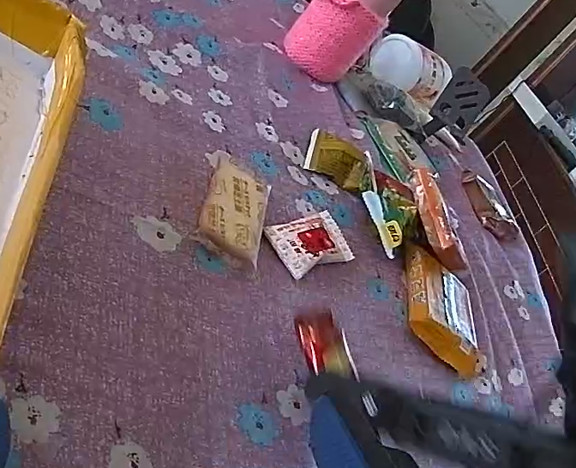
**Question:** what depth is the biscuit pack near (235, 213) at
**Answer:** About 29.8 centimetres

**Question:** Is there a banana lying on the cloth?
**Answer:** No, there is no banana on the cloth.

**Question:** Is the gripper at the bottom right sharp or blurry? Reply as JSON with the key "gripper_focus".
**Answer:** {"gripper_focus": "blurry"}

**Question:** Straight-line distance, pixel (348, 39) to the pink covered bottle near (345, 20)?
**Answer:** About 2.3 centimetres

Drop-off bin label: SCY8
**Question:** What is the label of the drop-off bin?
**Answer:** The drop-off bin's label is SCY8.

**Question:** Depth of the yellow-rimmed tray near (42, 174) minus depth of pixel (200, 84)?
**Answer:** About -20.4 centimetres

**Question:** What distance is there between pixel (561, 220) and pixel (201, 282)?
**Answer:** About 119.8 centimetres

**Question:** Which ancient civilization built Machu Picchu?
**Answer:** The Inca

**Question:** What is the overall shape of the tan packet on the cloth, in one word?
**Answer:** Rectangular

